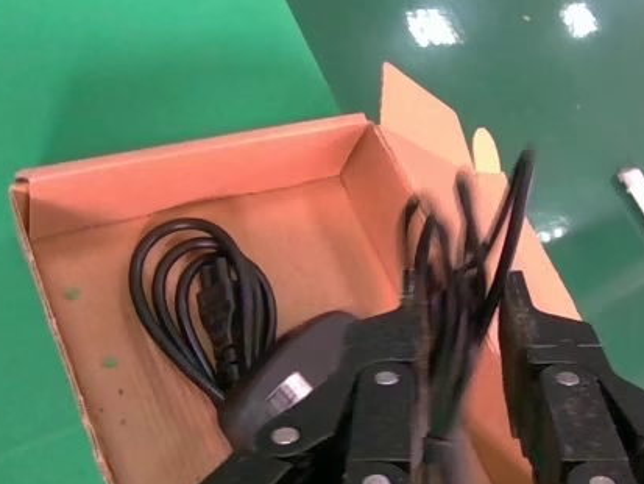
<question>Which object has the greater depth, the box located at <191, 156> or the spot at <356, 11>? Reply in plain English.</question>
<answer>It would be the spot at <356, 11>.</answer>
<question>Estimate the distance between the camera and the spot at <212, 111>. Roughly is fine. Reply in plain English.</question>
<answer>16 inches from the camera.</answer>
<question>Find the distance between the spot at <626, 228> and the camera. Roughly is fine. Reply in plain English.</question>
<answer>The camera is 58 inches from the spot at <626, 228>.</answer>
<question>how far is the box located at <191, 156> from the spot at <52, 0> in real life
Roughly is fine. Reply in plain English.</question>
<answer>I'd say 6 inches.</answer>
